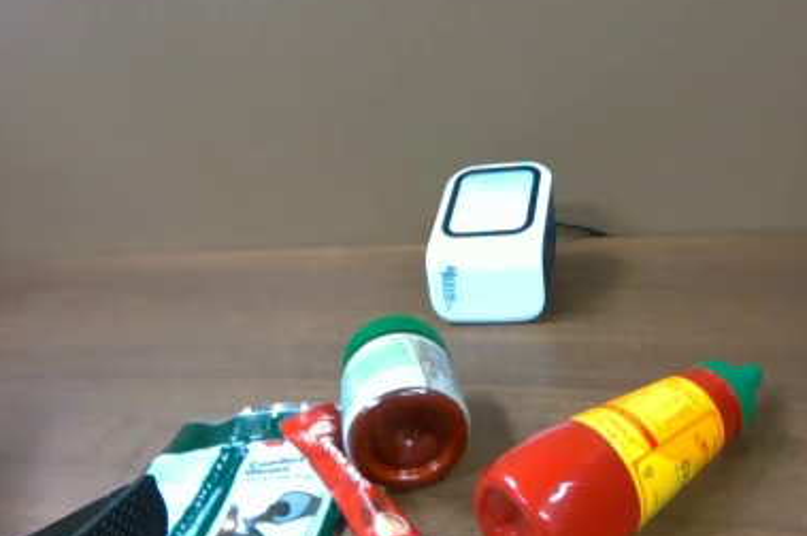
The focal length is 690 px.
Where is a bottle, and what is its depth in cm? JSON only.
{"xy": [573, 490], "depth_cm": 27.7}
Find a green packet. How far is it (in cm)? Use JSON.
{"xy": [241, 490], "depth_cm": 36.7}
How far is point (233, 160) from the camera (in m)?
0.70
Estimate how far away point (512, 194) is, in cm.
54.0
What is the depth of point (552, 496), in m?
0.28
